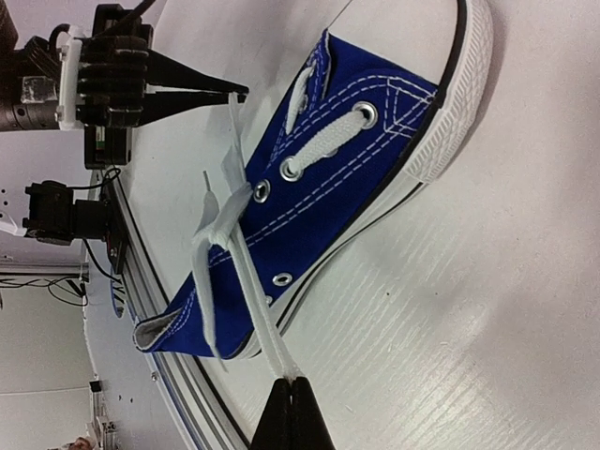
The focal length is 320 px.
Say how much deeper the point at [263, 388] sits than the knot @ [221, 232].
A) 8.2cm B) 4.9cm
A
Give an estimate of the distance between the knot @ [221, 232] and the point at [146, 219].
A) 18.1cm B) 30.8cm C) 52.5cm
B
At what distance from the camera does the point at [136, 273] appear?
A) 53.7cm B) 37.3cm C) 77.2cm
B
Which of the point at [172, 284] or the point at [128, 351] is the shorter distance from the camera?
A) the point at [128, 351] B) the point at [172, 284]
B
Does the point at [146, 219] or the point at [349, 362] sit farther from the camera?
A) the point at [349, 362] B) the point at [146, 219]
B
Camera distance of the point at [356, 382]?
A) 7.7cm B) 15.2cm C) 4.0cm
B
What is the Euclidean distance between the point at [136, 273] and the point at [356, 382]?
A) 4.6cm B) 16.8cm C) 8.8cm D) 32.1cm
D
